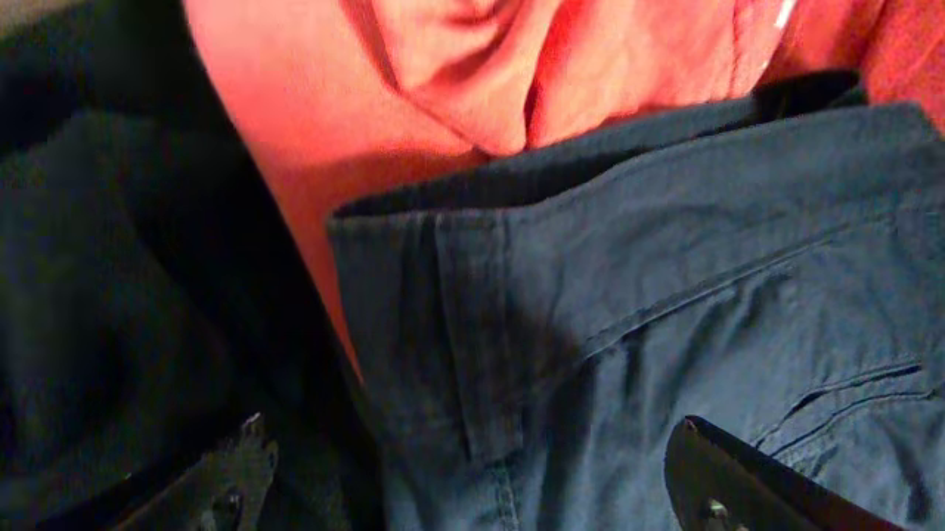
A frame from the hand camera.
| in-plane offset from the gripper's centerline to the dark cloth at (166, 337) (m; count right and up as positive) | (-0.053, +0.024) |
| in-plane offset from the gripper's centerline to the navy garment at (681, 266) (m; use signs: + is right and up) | (+0.054, +0.020) |
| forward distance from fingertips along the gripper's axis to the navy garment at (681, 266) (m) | 0.039 |
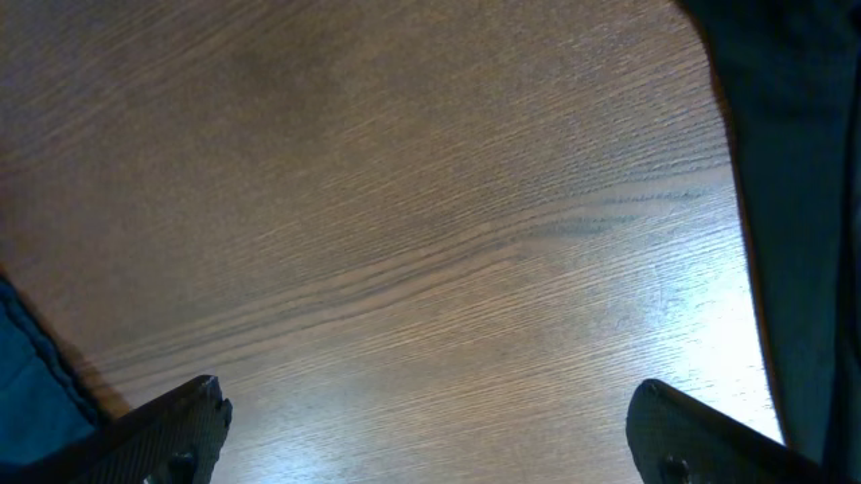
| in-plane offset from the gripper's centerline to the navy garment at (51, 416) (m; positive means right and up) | (-0.287, -0.188) |
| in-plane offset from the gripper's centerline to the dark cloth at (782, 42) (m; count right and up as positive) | (+0.161, +0.071) |
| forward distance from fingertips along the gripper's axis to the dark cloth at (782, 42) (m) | 0.145 |
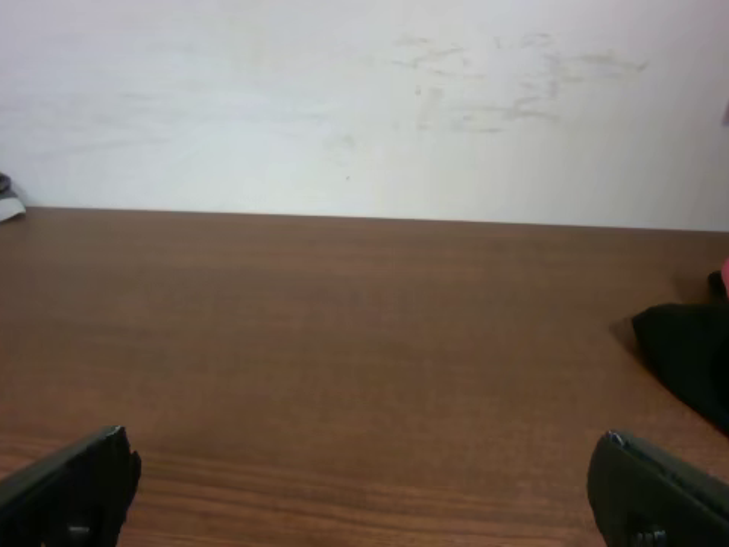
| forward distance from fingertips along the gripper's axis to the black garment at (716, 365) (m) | 0.216 |
